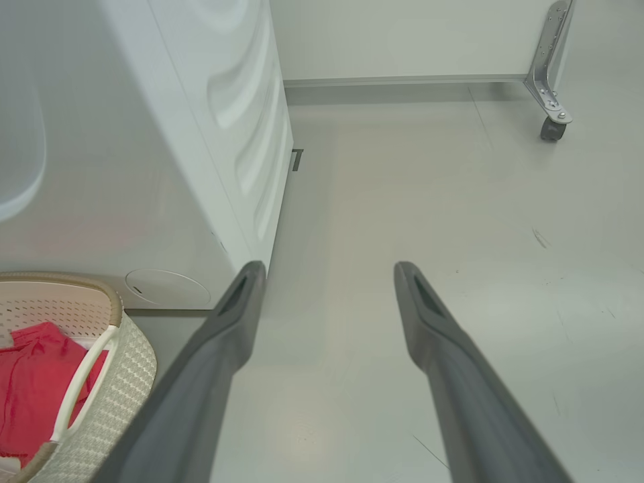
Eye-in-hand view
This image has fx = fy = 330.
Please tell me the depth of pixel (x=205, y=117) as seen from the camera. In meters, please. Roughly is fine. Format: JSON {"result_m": 0.34}
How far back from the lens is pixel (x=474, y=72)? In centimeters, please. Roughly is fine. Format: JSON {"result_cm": 85}
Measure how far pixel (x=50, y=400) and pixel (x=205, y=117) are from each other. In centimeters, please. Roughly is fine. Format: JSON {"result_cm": 40}
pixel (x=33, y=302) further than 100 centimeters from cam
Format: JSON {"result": false}
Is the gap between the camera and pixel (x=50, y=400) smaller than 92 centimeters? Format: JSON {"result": true}
